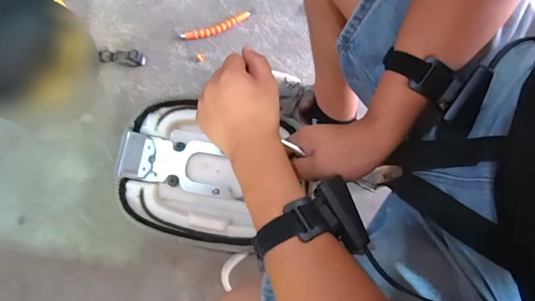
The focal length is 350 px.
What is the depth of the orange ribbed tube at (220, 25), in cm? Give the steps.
Endpoints: (181, 39), (251, 15)
Physical size ≈ 17.0 cm
Size in pixels = √((251 − 181)² + (39 − 15)²) = 74 px
Depth = focal length × physical size ÷ size in pixels = 350 × 17.0 ÷ 74 = 80.4 cm
